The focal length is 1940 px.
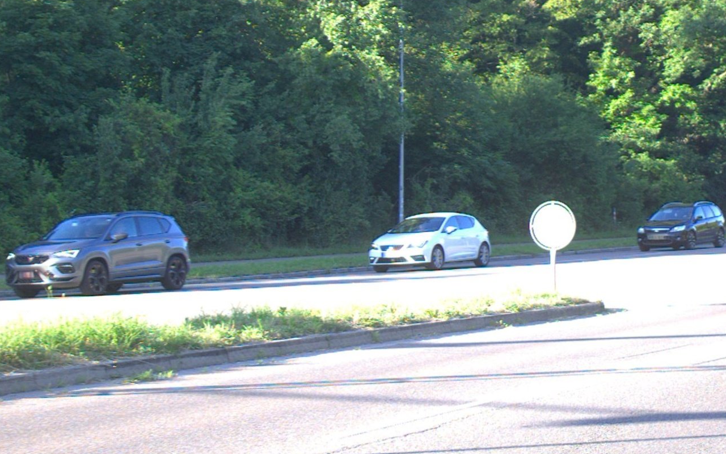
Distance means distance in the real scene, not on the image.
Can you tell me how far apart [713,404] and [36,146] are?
3933cm

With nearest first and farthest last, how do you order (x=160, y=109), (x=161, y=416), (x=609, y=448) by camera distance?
(x=609, y=448), (x=161, y=416), (x=160, y=109)

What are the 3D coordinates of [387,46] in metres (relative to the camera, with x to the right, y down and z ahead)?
(0.75, -5.48, 59.40)

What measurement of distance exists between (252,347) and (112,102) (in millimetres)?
36598

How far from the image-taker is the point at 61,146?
54098mm

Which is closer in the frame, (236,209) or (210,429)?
(210,429)

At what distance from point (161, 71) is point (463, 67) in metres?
20.9

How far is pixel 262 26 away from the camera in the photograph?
60254mm

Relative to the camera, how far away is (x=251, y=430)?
1293 cm

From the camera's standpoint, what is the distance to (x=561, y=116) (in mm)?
73030

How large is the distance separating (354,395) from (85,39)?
39.8 metres

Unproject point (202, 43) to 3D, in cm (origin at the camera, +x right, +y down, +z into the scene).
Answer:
(-487, -551, 5915)

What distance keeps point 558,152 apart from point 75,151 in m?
24.3

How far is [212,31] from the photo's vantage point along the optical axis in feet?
195

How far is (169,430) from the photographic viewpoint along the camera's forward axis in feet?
42.4

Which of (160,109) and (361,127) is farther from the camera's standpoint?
(361,127)

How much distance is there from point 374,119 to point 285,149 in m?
2.98

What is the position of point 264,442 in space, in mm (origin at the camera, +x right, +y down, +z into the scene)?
(-622, 1352, 12326)

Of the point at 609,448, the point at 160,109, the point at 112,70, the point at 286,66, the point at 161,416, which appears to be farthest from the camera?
the point at 286,66

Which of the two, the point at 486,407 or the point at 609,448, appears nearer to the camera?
the point at 609,448

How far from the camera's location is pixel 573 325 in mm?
23459

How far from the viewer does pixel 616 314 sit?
26062 millimetres

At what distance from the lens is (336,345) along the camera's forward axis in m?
20.0
